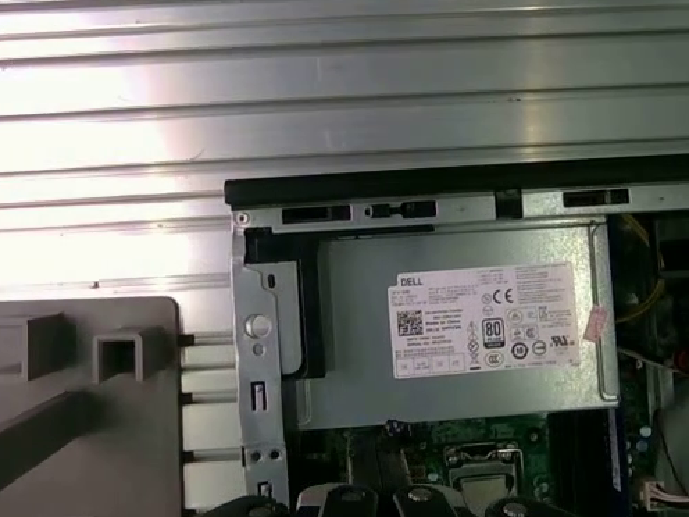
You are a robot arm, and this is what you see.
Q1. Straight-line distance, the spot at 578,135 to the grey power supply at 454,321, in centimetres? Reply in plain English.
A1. In the real scene, the spot at 578,135 and the grey power supply at 454,321 are separated by 23.1cm, point to point.

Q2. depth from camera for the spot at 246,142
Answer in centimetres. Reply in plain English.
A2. In this image, the depth of the spot at 246,142 is roughly 38.1cm.

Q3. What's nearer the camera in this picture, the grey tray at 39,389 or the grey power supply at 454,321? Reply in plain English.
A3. Of the grey tray at 39,389 and the grey power supply at 454,321, the one in front from the camera's view is the grey power supply.

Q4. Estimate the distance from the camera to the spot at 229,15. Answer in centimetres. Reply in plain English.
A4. The z-distance from the camera to the spot at 229,15 is 38.1cm.

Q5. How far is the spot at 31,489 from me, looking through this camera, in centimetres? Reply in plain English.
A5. The distance from the camera to the spot at 31,489 is 36.9cm.

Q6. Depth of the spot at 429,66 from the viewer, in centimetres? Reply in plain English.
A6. The depth at the spot at 429,66 is 38.5cm.

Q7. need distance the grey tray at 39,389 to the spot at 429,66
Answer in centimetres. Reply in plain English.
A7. The distance of the grey tray at 39,389 from the spot at 429,66 is about 34.8cm.

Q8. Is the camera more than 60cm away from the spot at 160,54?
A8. no

